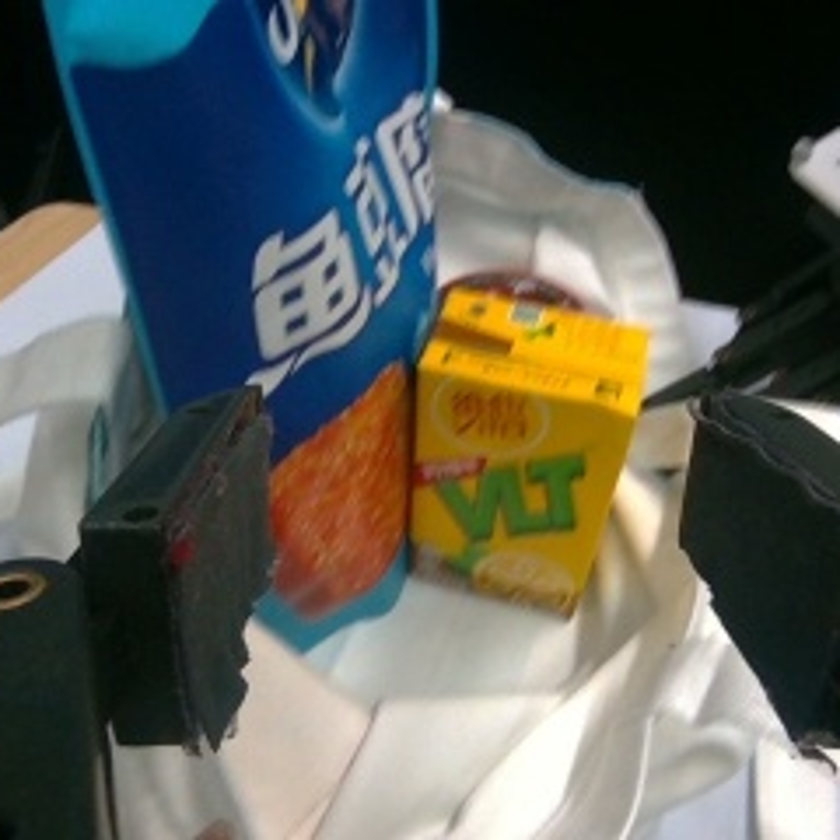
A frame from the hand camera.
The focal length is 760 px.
[request] Grasp planning: width of the yellow drink carton?
[reply] ~62 millimetres
[request] Where along the depth axis is the yellow drink carton, counting from the camera?
[reply] ~217 millimetres
